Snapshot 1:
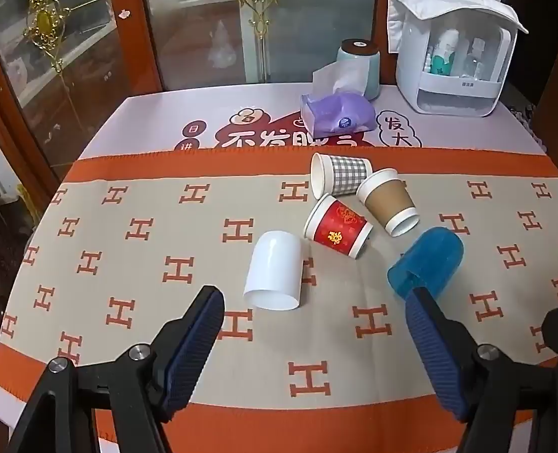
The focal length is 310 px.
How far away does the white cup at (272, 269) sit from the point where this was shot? 38.2 cm.
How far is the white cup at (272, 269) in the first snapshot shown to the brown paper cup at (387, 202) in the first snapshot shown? 20.0 cm.
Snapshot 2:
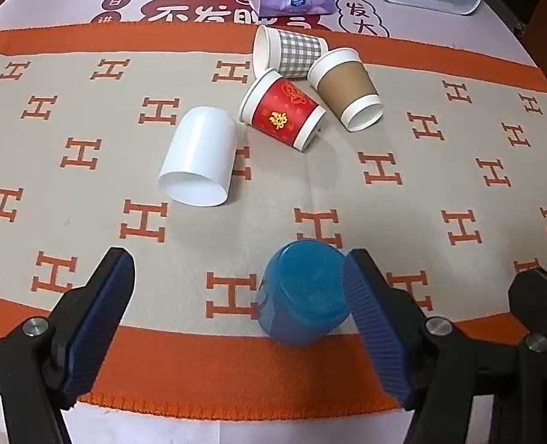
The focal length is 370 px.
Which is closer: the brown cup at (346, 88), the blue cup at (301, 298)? The blue cup.
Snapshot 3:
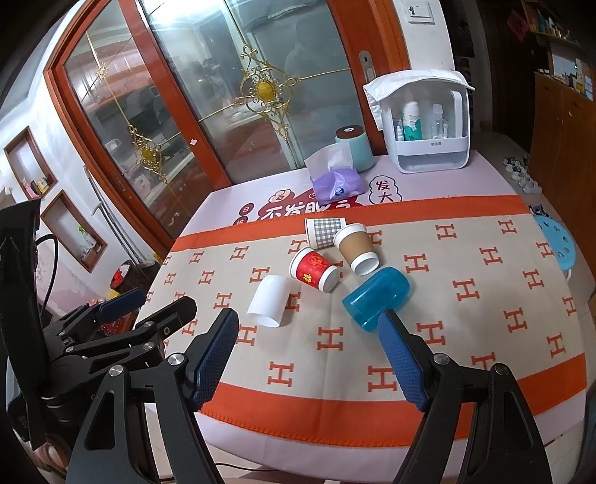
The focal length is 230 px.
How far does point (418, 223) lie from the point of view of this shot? 50.8 cm.
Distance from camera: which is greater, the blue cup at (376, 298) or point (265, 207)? Point (265, 207).
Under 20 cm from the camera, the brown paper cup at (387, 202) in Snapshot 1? No.
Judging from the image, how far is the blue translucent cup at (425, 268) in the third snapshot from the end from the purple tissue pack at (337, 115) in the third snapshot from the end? 37.9 cm.
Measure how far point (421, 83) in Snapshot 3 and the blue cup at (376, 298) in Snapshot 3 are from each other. 58.1 cm.
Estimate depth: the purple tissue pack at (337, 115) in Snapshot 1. 60.1 cm.
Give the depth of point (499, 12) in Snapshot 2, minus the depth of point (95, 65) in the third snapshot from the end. 137.8 cm.
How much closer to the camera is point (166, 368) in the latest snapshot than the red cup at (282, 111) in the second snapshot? 31.6 cm.
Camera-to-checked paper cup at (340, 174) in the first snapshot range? 47.7 cm.
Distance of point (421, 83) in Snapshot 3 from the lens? 43.3 cm.
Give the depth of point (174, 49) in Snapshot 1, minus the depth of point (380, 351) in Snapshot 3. 40.7 cm.
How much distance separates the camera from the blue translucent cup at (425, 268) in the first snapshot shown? 36.2 cm.
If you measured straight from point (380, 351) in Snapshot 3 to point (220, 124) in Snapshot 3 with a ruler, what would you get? 95.6 cm.
